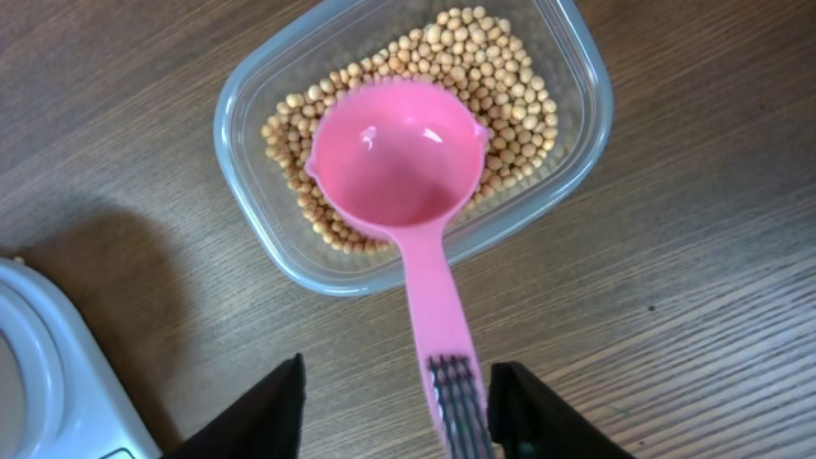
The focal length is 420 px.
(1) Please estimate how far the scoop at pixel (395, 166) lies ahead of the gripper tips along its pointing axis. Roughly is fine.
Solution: Around 11cm to go.
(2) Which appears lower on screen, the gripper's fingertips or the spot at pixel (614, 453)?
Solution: The spot at pixel (614, 453) is lower in the picture.
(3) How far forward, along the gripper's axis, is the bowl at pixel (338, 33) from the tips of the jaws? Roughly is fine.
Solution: 13cm or so.
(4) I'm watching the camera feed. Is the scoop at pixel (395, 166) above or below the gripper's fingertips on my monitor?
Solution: The scoop at pixel (395, 166) appears above the gripper's fingertips in the image.
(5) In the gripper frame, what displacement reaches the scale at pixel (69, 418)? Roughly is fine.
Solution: Move 21cm to the left, 14cm down and 11cm forward.
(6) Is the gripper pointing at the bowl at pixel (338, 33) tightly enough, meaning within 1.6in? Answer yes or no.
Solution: No.
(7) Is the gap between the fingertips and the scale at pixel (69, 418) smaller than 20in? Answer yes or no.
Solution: Yes.
